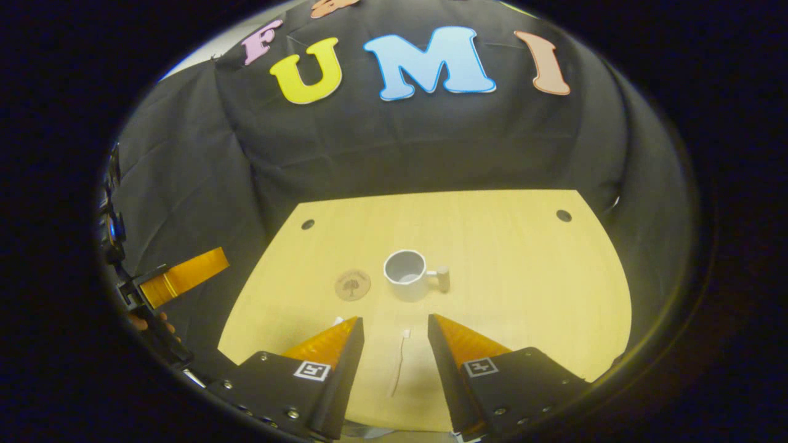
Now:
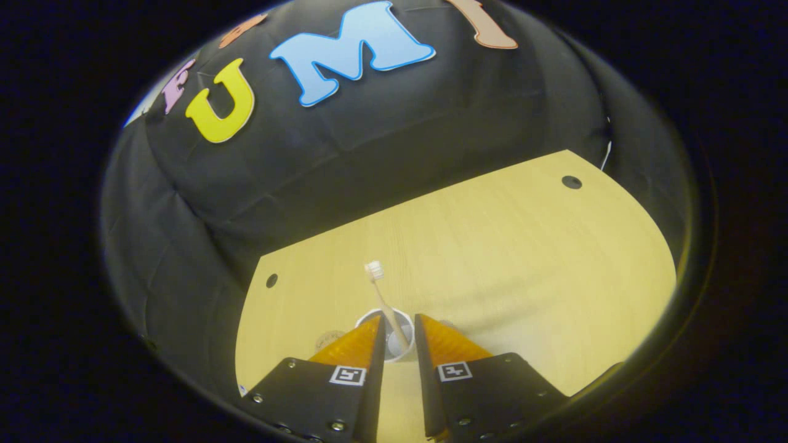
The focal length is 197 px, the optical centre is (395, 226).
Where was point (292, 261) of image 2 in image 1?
[330, 213]
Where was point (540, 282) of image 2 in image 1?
[505, 272]
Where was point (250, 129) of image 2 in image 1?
[329, 101]
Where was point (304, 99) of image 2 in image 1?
[383, 94]
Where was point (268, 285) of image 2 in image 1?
[303, 228]
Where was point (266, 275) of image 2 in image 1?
[303, 219]
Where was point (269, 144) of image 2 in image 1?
[343, 119]
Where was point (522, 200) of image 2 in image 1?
[518, 216]
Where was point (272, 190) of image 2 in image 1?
[331, 154]
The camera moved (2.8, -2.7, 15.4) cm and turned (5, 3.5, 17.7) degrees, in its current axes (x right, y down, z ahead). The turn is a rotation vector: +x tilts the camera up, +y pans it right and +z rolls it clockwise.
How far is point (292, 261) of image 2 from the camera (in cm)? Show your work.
In image 1: (330, 213)
Lens distortion: too large to triangulate
Estimated depth ≈ 51.9 cm
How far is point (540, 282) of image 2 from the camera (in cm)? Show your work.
In image 1: (505, 272)
Lens distortion: too large to triangulate
Estimated depth ≈ 23.2 cm
